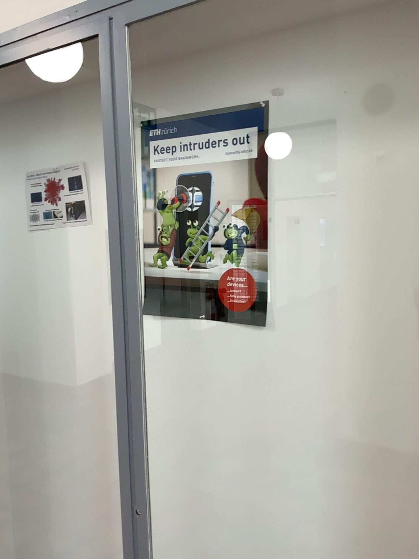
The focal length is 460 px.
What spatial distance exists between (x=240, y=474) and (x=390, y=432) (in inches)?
18.1

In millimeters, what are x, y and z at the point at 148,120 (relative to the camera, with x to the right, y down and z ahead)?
(-183, -466, 1413)

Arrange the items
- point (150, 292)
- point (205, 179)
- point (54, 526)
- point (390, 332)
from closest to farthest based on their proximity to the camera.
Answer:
1. point (390, 332)
2. point (205, 179)
3. point (150, 292)
4. point (54, 526)

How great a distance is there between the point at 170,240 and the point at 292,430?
0.65 m

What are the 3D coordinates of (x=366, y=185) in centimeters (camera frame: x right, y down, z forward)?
(38, -21, 110)

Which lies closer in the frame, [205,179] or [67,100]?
[205,179]

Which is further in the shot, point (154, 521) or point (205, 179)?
point (154, 521)

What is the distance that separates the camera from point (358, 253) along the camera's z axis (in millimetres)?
1130

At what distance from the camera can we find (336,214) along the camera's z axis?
115cm

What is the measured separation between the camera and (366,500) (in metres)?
1.17

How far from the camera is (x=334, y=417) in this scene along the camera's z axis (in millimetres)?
1196

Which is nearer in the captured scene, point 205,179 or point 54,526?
point 205,179

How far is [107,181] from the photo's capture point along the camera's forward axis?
1.01 m

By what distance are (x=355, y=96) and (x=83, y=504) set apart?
1.61 m

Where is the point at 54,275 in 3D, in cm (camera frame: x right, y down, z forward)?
(-55, 1, 167)

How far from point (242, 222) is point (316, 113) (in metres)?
0.33

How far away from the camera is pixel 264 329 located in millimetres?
1277

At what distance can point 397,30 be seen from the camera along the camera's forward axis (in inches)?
41.1

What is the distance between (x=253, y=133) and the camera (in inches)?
48.6

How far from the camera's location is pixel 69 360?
5.47 ft

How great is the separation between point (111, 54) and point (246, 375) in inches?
34.5

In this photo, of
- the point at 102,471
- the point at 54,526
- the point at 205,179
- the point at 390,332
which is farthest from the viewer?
the point at 54,526

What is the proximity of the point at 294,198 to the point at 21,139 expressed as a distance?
3.52 ft
